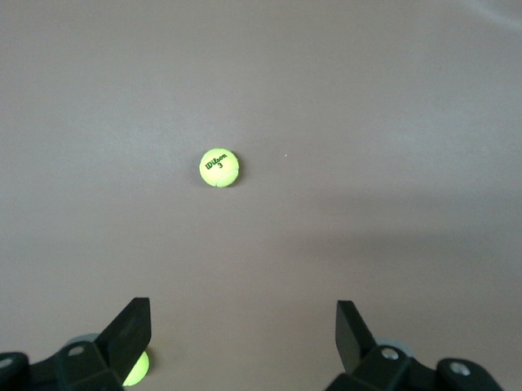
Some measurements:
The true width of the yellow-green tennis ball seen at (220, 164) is 6.6 cm.
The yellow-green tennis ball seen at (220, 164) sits 53.3 cm from the camera.
